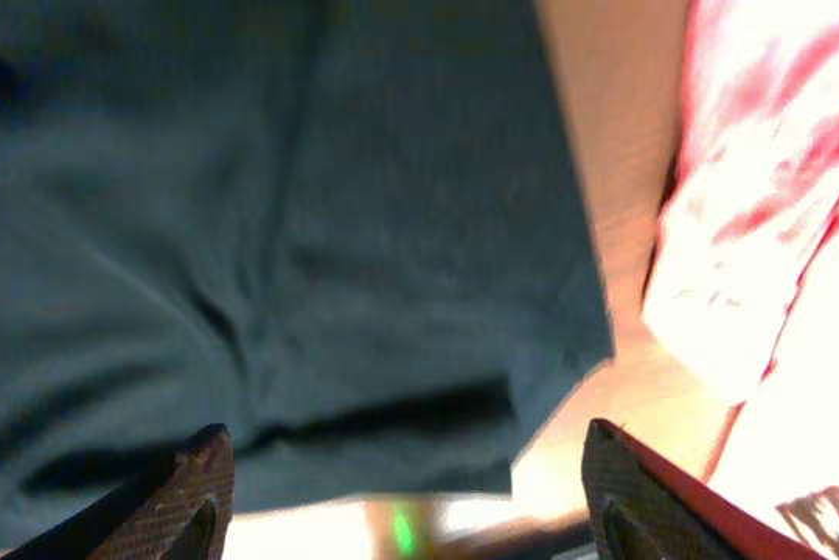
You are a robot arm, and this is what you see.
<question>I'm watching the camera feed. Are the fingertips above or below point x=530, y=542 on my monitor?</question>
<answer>In the picture, the fingertips are above point x=530, y=542.</answer>
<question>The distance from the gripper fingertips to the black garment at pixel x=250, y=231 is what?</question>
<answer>The gap is 0.132 m.</answer>
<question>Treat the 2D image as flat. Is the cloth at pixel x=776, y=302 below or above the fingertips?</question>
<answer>In the 2D image, the cloth at pixel x=776, y=302 is above the fingertips.</answer>
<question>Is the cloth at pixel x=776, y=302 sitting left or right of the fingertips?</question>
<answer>Pretty sure it's right.</answer>
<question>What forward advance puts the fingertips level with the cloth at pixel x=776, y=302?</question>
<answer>0.177 m.</answer>
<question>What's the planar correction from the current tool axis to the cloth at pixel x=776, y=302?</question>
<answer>It's 0.206 m to the right and 0.057 m down.</answer>
